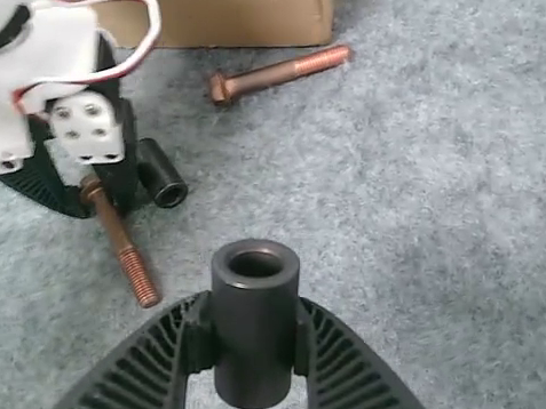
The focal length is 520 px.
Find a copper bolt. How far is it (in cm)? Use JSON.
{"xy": [224, 89], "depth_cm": 26.3}
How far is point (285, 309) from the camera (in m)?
0.113
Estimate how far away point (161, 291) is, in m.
0.243
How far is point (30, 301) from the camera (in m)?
0.255
